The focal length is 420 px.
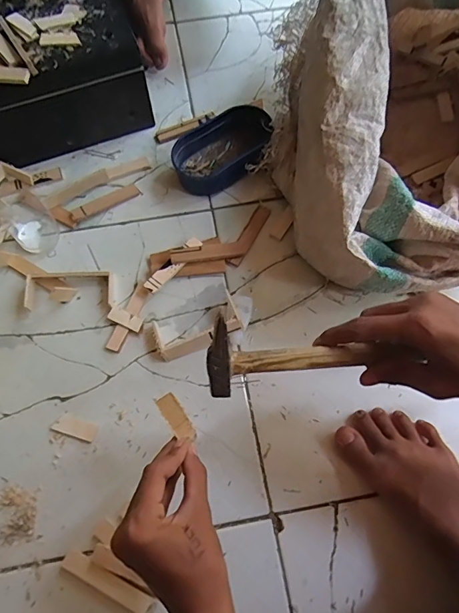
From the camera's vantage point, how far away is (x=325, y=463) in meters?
0.479

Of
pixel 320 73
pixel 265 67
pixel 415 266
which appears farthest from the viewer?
pixel 265 67

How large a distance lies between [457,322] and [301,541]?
286 millimetres

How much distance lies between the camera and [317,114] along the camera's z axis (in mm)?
492

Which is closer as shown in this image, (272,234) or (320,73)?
(320,73)

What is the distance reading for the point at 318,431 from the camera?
0.492m

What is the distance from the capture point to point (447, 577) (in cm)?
40.5

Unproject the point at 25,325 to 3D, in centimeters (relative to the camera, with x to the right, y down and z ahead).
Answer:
(-25.8, 2.4, 53.5)

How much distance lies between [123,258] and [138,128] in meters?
0.217

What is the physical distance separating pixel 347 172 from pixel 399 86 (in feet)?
1.102

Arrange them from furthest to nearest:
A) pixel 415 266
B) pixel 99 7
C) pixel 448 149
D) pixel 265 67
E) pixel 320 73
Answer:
pixel 265 67 > pixel 448 149 > pixel 99 7 > pixel 320 73 > pixel 415 266

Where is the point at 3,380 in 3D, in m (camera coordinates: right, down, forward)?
(-0.272, 0.090, 0.510)

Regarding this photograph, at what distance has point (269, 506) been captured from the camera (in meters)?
0.462

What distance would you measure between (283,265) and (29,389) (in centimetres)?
35.3

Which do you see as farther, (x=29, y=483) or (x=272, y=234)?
(x=272, y=234)

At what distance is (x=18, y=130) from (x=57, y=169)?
0.069m

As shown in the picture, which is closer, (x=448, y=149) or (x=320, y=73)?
(x=320, y=73)

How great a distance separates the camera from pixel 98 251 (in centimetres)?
57.7

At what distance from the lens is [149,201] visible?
0.603m

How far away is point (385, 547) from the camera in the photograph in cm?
43.7

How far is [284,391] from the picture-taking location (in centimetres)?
50.8

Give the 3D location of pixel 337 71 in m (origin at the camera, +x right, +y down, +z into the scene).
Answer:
(0.122, -0.267, 0.481)

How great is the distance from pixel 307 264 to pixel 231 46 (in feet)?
1.415
